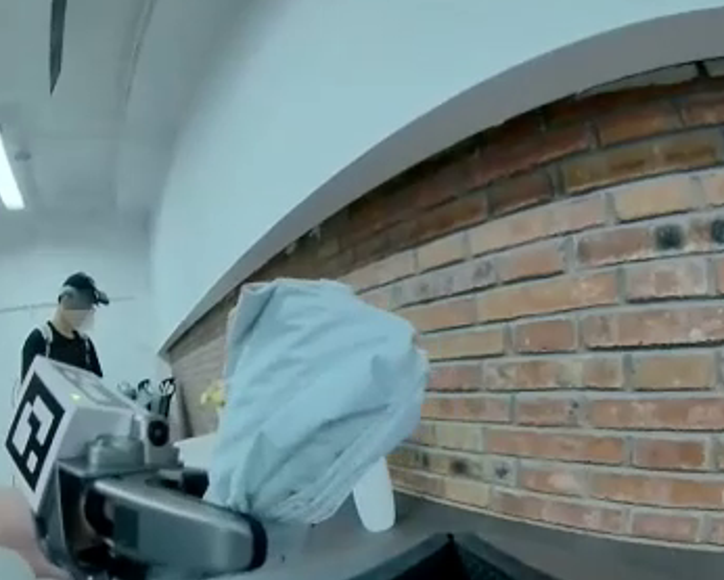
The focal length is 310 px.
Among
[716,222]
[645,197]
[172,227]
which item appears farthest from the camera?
[172,227]

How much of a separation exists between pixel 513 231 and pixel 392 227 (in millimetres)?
285

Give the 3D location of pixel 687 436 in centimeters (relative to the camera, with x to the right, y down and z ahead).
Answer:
(41.2, 16.5, 23.6)

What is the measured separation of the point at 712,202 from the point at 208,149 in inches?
70.68

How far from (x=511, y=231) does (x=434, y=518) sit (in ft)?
1.79

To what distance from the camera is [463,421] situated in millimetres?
524

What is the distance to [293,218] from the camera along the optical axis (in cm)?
81.1

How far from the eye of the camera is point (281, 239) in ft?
3.08

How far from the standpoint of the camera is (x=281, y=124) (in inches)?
34.09

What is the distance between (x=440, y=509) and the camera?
1.676 feet

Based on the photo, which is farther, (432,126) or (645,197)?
(432,126)

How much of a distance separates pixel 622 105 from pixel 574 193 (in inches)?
6.13

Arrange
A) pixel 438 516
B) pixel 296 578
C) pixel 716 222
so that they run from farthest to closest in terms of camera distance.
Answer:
1. pixel 438 516
2. pixel 296 578
3. pixel 716 222

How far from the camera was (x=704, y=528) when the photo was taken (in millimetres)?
178

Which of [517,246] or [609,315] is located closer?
[609,315]

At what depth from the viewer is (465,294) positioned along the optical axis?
546 millimetres

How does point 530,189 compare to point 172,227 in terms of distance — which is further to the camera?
point 172,227

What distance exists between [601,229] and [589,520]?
453mm

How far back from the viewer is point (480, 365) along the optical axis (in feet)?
1.66

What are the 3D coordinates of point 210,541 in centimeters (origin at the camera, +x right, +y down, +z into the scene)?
(-7.7, 10.6, 11.5)

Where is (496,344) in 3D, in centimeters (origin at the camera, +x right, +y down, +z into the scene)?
(22.0, 8.4, 48.4)

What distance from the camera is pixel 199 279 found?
151.2 cm

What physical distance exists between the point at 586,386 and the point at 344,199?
61.2cm
